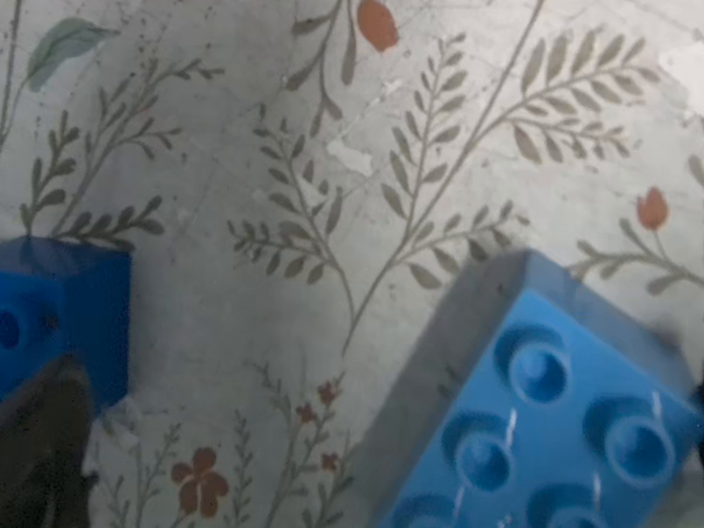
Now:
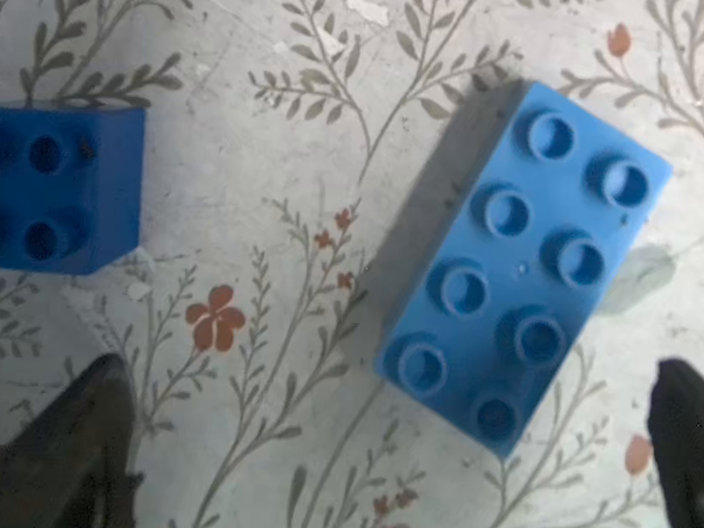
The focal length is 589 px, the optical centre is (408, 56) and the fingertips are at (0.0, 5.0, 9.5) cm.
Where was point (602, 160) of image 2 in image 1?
[606, 409]
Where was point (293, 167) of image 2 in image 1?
[274, 328]
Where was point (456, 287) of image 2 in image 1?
out of view
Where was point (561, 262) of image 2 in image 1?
out of view
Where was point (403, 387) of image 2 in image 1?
out of view
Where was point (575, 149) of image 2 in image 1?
[568, 393]
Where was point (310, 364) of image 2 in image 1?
out of view
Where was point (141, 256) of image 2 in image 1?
[129, 406]
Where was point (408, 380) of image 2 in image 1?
out of view
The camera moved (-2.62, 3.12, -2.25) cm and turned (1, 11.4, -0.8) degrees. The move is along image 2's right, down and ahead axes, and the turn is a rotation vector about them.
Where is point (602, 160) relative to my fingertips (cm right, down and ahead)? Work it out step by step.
Match in image 1: (606, 409)
Lens distortion: small
With the camera's turn undone = (606, 409) rotated by (-1, -11.4, 0.8) degrees = (479, 409)
Shift in y = 409 - 160 = 249 px
Pixels from centre = 409 - 56 = 353 px
Depth = (focal length * move down - pixels from centre * move ahead) / shift = (589 * 3.12 - 353 * (-2.25)) / 249 = (1837.68 - (-794.25)) / 249 = 2631.93 / 249 = 10.6 cm
Right of the camera: about 3.5 cm
Down from the camera: about 1.7 cm
From the fingertips = (right, down, depth) - fingertips = (3.5, 1.7, 10.6) - (0.0, 5.0, 9.5) = (3.5, -3.3, 1.1) cm
Between the fingers? no
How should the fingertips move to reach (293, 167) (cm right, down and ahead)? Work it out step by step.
Match in image 1: (274, 328)
Lens distortion: small
With the camera's turn undone = (274, 328) rotated by (-1, -11.4, 0.8) degrees = (137, 357)
Shift in y = 357 - 167 = 190 px
Pixels from centre = 357 - 56 = 301 px
Depth = (focal length * move down - pixels from centre * move ahead) / shift = (589 * 3.12 - 301 * (-2.25)) / 190 = (1837.68 - (-677.25)) / 190 = 2514.93 / 190 = 13.2 cm
Right of the camera: about -2.6 cm
Down from the camera: about 2.3 cm
From the fingertips = (right, down, depth) - fingertips = (-2.6, 2.3, 13.2) - (0.0, 5.0, 9.5) = (-2.6, -2.7, 3.7) cm
Between the fingers? no
